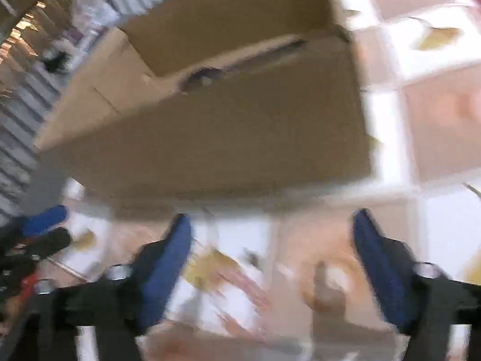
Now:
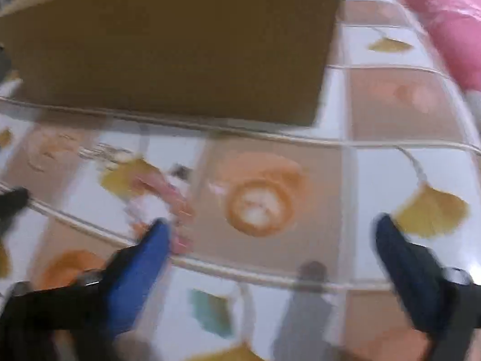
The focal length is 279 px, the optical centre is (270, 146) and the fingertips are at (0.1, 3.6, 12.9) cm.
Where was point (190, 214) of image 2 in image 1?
[268, 303]
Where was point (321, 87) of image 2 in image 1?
[368, 134]
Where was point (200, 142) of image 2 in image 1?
[265, 223]
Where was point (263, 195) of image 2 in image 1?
[334, 272]
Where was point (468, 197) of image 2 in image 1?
out of view
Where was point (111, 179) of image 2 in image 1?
[193, 274]
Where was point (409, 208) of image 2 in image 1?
[480, 264]
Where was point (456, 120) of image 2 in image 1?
out of view
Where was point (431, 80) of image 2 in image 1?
out of view
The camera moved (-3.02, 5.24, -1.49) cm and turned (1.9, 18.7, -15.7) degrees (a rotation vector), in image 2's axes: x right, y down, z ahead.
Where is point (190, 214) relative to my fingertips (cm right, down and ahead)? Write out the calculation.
Same point in image 1: (268, 303)
Lens distortion: too large to triangulate
Depth ≈ 15.7 cm
Right of the camera ≈ -4.8 cm
Down from the camera ≈ 4.0 cm
From the fingertips = (right, down, depth) - fingertips = (-4.8, 4.0, 15.7) - (0.1, 3.6, 12.9) = (-4.9, 0.4, 2.8) cm
If I closed now, would that point be between the fingertips? no
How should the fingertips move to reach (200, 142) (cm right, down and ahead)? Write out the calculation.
Same point in image 1: (265, 223)
Lens distortion: small
With the camera's turn undone = (265, 223) rotated by (-1.9, -18.7, 15.7) degrees = (146, 221)
Disparity in y = 221 - 142 = 79 px
Pixels from centre = 221 - 146 = 75 px
Depth = (focal length × move down - pixels from centre × move ahead) / disparity = (279 × 5.24 - 75 × (-1.49)) / 79 = (1461.96 - (-111.75)) / 79 = 1573.71 / 79 = 19.9 cm
Right of the camera = (x - centre x) × depth / focal length = (200 - 270) × 19.9 / 279 = -5.0 cm
Down from the camera = (y - centre y) × depth / focal length = (142 - 146) × 19.9 / 279 = -0.3 cm
From the fingertips = (right, down, depth) - fingertips = (-5.0, -0.3, 19.9) - (0.1, 3.6, 12.9) = (-5.1, -3.9, 7.0) cm
If I closed now, would that point be between the fingertips? no
